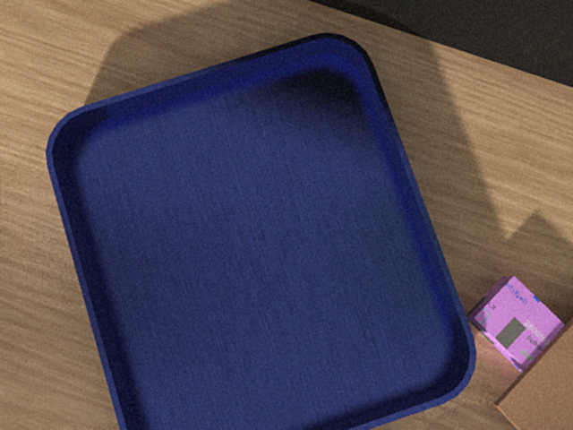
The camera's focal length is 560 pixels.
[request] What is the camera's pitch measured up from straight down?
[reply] 8 degrees
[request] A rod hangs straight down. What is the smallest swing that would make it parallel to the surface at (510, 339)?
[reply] 90 degrees
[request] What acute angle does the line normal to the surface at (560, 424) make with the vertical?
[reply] 15 degrees
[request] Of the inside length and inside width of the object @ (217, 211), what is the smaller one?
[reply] 29 cm
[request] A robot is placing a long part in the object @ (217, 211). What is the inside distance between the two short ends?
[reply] 33 cm
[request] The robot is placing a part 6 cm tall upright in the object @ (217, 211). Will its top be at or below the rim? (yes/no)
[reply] no
